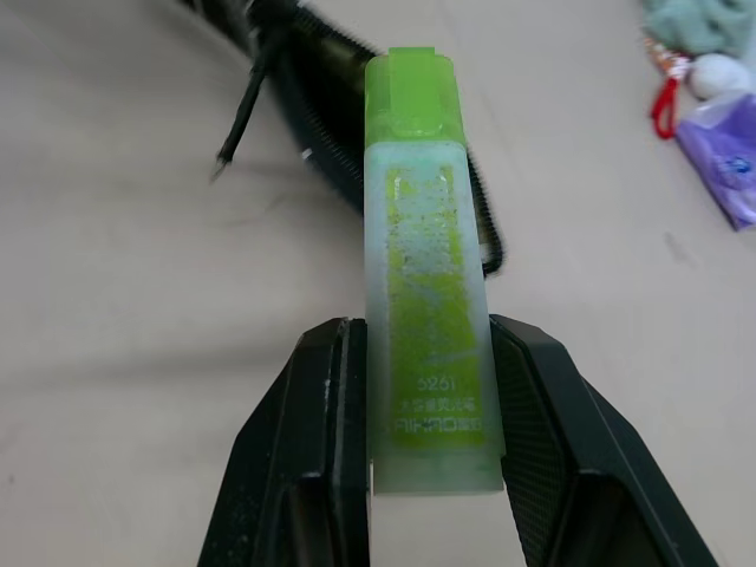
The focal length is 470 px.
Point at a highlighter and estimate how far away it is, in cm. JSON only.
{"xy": [428, 295], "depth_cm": 9.1}
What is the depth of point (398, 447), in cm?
7.9
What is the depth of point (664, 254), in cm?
37.8
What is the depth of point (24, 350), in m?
0.17
